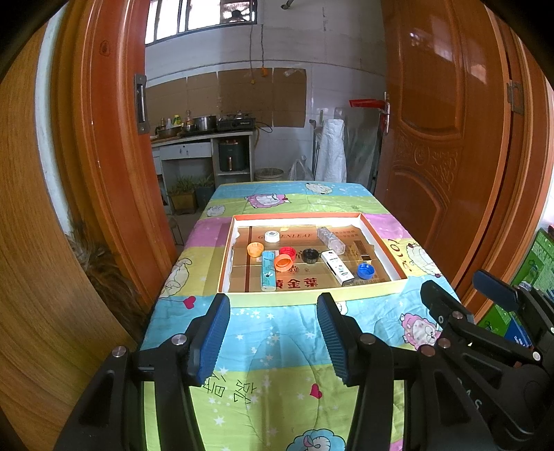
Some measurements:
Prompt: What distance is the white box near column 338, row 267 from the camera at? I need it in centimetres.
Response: That's 35.0 centimetres.

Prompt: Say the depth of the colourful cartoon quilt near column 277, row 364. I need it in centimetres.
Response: Roughly 22.8 centimetres.

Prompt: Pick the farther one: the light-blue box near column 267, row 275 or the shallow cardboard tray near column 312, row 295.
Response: It's the light-blue box.

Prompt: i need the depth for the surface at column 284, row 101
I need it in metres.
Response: Depth: 1.817 metres.

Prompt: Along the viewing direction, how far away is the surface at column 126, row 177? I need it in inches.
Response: Around 9.1 inches.

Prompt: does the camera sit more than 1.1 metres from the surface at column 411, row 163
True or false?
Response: false

